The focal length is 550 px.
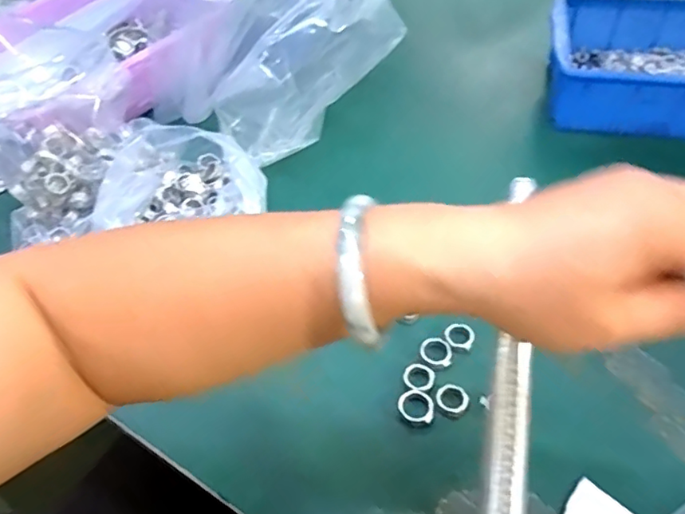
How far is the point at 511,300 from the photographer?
20.2 centimetres

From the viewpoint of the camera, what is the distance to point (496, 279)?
7.88 inches

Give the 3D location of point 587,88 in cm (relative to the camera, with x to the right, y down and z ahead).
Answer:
(23.9, -16.4, 53.6)

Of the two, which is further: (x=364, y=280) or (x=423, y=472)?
(x=423, y=472)

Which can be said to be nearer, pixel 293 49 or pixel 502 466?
pixel 502 466

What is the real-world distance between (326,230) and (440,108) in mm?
476

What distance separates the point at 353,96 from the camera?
1.956 ft

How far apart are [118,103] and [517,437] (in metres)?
0.511

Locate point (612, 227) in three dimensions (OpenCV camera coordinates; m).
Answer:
(0.092, -0.010, 0.188)

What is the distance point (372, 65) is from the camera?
23.07 inches

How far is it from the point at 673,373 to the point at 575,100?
0.954 feet

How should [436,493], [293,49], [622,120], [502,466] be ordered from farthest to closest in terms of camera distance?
1. [622,120]
2. [293,49]
3. [436,493]
4. [502,466]

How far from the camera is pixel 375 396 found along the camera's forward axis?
384 millimetres

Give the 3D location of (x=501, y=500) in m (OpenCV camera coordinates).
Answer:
(0.074, 0.114, 0.257)

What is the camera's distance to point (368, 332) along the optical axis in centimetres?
22.3

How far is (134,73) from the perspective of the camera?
22.82 inches

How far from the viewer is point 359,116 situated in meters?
0.613

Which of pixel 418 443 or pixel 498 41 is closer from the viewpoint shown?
pixel 418 443

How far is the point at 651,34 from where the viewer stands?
626 mm

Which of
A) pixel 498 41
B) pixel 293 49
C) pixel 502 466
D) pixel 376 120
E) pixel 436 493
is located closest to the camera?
pixel 502 466

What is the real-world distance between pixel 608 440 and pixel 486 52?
1.794 feet

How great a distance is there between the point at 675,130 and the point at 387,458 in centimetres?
44.4
